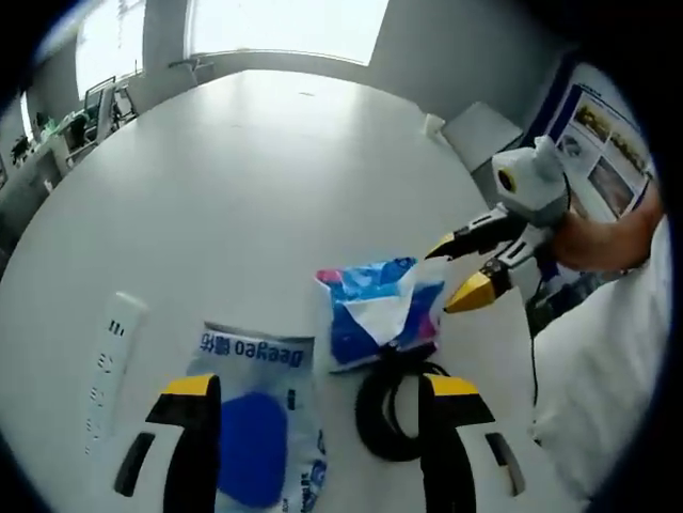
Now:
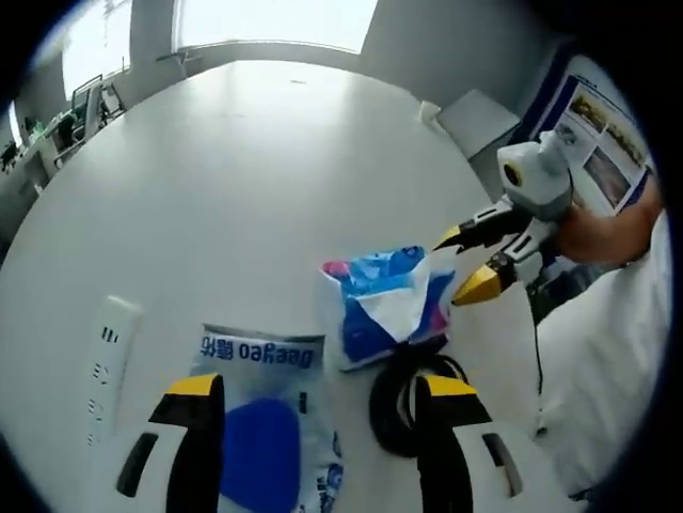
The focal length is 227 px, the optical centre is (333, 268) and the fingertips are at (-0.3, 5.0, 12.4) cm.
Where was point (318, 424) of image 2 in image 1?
[305, 422]
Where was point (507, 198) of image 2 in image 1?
[502, 205]
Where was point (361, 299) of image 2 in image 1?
[348, 305]
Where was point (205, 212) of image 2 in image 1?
[212, 217]
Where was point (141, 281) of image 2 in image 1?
[148, 280]
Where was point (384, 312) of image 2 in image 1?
[370, 318]
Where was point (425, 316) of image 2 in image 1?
[410, 324]
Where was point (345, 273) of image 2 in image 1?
[338, 280]
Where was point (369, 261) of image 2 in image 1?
[362, 270]
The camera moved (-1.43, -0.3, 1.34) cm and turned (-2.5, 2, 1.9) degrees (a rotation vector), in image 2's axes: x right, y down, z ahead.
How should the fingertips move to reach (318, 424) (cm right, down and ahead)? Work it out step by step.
In image 1: (305, 422)
Lens distortion: too large to triangulate
Depth ~ 16.2 cm
Right of the camera ~ -1.3 cm
Down from the camera ~ 13.4 cm
Offset = (right, down, depth) - fingertips = (-1.3, 13.4, 16.2) - (-0.3, 5.0, 12.4) = (-1.0, 8.4, 3.8) cm
Between the fingers? no
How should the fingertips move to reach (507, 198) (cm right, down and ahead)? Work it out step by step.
In image 1: (502, 205)
Lens distortion: too large to triangulate
Depth ~ 20.6 cm
Right of the camera ~ 21.3 cm
Down from the camera ~ -8.6 cm
Offset = (right, down, depth) - fingertips = (21.3, -8.6, 20.6) - (-0.3, 5.0, 12.4) = (21.6, -13.6, 8.2) cm
Between the fingers? no
